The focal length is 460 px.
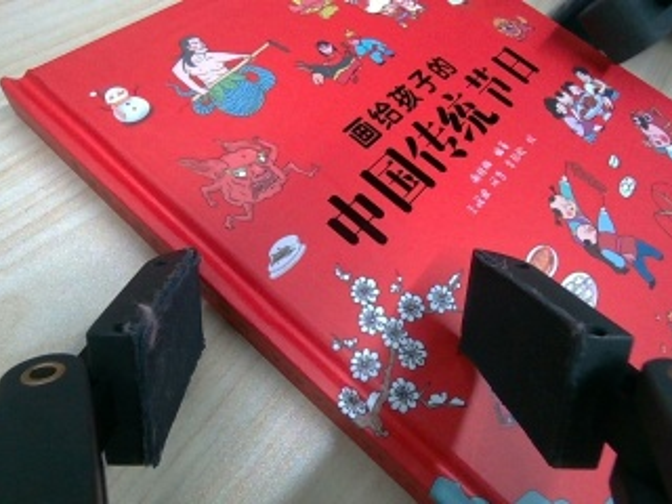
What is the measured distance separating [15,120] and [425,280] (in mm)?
115

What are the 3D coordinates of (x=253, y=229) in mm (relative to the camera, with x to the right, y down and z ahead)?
(-18, -5, 99)

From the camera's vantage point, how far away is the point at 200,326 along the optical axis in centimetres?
8.9

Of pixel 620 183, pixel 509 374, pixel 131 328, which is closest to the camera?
pixel 131 328

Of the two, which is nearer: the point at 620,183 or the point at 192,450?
the point at 192,450

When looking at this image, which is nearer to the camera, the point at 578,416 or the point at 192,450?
the point at 578,416

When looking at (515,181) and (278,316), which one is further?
(515,181)

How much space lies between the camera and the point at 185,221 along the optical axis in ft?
0.314

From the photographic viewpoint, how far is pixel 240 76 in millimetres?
123

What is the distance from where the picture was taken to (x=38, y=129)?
106 mm

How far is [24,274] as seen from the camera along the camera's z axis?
9.9 centimetres

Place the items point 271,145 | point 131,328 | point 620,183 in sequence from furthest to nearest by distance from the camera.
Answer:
point 620,183
point 271,145
point 131,328

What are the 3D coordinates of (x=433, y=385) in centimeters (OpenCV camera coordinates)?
(1.9, 2.7, 9.3)

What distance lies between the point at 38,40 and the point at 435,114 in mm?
123

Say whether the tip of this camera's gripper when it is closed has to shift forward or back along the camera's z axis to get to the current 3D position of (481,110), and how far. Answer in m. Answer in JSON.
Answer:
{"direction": "forward", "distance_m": 0.031}

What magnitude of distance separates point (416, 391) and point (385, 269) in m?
0.026

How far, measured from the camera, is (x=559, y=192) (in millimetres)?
133

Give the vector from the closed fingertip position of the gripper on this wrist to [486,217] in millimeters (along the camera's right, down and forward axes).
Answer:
(39, -16, 5)

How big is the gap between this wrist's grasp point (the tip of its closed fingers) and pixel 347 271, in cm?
1.5

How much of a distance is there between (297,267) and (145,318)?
0.129ft

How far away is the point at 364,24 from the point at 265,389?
0.121m

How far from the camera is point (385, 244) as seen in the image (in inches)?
4.15

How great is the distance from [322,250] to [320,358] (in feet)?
0.078

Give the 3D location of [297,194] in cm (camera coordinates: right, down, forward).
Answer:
(-0.9, -1.3, 10.6)

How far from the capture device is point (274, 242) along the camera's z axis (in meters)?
0.099

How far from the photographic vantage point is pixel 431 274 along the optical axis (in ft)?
0.345

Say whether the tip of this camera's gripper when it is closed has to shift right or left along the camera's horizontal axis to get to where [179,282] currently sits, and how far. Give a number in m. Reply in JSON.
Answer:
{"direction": "left", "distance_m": 0.026}
